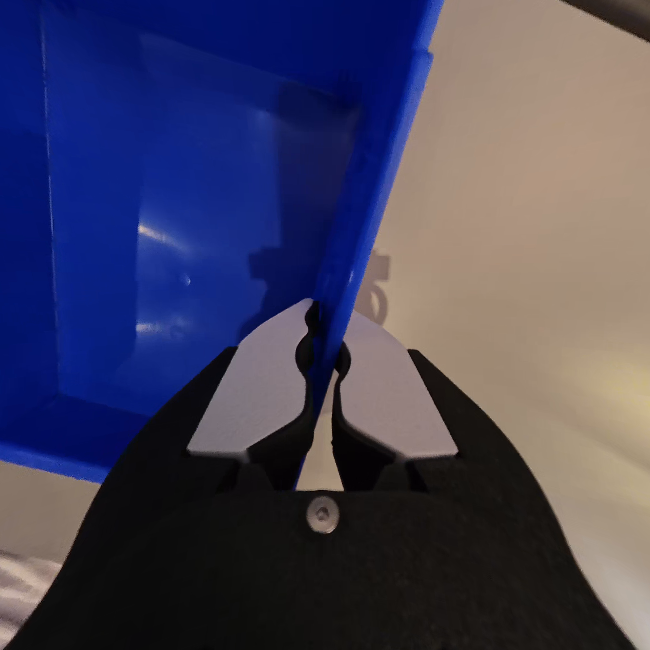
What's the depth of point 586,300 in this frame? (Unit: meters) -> 0.191 m.
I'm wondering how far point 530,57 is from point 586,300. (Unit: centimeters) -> 15.3 cm.
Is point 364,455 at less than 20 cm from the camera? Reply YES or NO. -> YES.
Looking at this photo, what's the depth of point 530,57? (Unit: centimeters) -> 14.9 cm.
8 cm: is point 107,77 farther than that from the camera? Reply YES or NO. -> YES.
